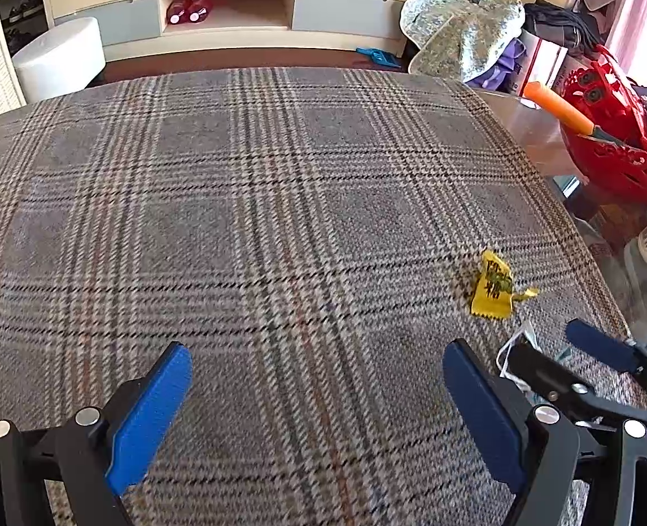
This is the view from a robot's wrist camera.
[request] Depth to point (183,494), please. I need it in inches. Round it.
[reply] About 5 inches.
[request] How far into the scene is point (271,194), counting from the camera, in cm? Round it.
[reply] Maybe 23 centimeters.
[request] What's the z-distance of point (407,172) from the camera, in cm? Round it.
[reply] It's 26 centimeters away.
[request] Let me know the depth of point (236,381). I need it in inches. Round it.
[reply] The depth is 6 inches.
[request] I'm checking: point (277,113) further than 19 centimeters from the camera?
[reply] Yep
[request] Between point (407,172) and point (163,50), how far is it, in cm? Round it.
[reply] Straight line: 130 centimeters.
